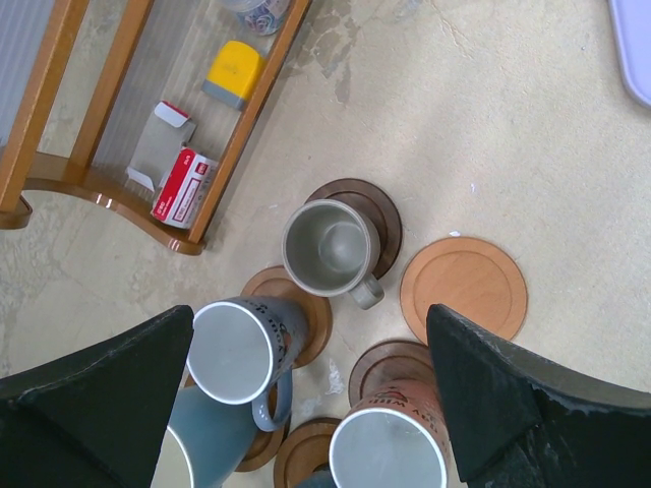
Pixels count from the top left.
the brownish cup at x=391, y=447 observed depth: 24.7 cm
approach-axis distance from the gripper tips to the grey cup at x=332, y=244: 14.0 cm
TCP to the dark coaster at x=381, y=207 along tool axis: 15.2 cm
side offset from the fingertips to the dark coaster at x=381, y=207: Right by 5.0 cm
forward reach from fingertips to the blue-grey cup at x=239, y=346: 5.0 cm
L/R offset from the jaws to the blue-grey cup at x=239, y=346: Left by 5.3 cm
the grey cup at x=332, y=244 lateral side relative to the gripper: Right
